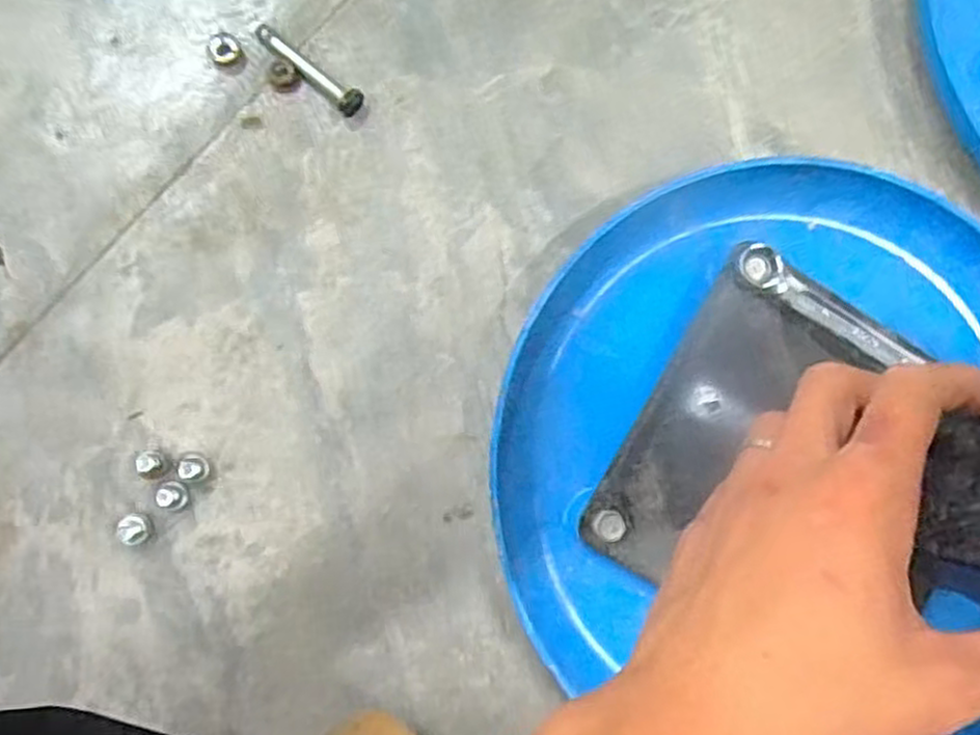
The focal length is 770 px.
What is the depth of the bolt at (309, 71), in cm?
37.2
